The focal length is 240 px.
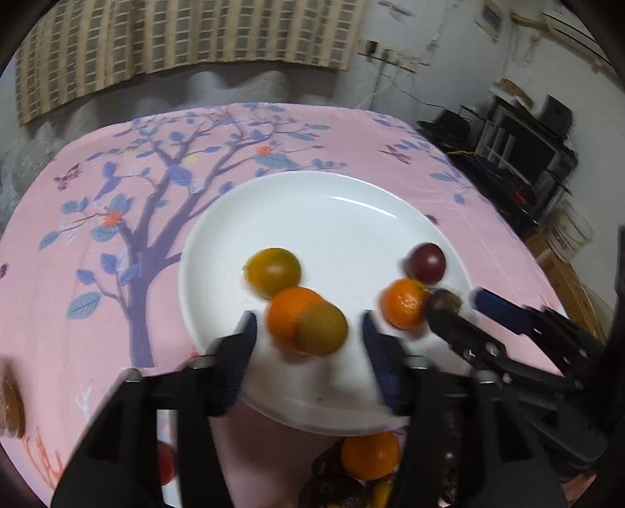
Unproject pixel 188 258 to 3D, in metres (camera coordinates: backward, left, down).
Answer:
(-0.160, 0.088, 0.001)

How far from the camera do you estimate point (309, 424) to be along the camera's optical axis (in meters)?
0.10

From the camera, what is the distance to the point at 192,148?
306mm

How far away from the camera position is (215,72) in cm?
65.2

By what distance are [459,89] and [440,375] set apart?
153.6 cm

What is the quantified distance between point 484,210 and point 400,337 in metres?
0.33

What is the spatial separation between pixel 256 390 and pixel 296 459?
5.8 centimetres

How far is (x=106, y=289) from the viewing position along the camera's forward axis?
158 mm

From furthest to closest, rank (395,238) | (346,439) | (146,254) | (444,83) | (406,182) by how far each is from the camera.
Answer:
(444,83), (406,182), (395,238), (146,254), (346,439)

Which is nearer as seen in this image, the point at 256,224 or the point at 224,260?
the point at 224,260

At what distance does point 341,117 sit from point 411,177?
248 mm

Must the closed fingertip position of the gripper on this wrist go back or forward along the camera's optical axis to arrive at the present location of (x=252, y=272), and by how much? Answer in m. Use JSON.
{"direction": "forward", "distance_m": 0.032}

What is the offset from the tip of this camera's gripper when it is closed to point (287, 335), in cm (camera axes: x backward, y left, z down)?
(-0.1, 1.2, 1.0)

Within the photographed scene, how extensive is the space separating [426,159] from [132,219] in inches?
20.41

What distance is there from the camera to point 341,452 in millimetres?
113

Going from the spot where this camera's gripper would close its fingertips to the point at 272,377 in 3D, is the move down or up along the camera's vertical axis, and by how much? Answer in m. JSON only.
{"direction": "down", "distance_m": 0.044}

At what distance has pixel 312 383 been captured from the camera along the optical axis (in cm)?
14.5

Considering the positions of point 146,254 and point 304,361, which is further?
point 146,254

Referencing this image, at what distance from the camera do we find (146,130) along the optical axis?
33.5cm

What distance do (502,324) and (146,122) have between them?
629 millimetres

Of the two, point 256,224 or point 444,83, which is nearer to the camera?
point 256,224

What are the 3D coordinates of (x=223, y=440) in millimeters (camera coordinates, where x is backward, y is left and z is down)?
(-114, 55, 117)

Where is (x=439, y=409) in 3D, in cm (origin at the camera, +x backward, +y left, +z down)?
(-5.3, -3.9, 4.5)

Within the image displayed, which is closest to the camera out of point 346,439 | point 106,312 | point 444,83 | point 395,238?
point 346,439

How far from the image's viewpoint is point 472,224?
310mm

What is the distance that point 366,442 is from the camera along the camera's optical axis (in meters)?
0.11

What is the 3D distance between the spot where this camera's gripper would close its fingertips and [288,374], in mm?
48
